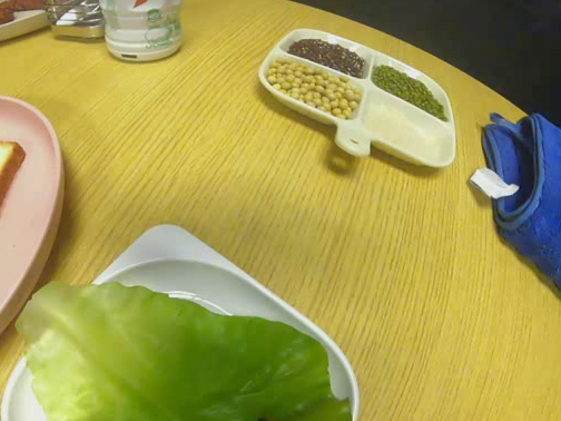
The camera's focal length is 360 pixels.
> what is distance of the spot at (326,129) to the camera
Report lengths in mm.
264 mm
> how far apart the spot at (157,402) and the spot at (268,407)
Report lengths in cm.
5 cm
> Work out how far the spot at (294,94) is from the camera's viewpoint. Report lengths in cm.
25 cm
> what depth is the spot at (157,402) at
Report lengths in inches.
4 in
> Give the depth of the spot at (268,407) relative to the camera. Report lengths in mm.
126 mm
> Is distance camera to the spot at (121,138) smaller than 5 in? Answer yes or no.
No
